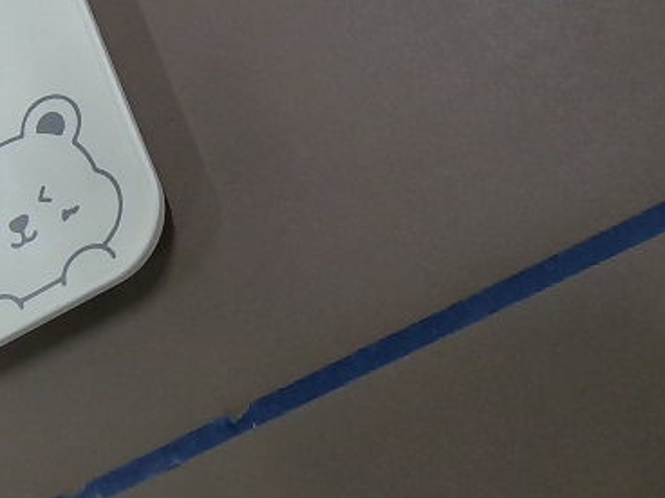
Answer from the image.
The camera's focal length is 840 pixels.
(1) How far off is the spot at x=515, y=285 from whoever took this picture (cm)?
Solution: About 31.9 centimetres
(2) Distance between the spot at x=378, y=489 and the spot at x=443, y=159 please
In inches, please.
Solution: About 5.1 inches
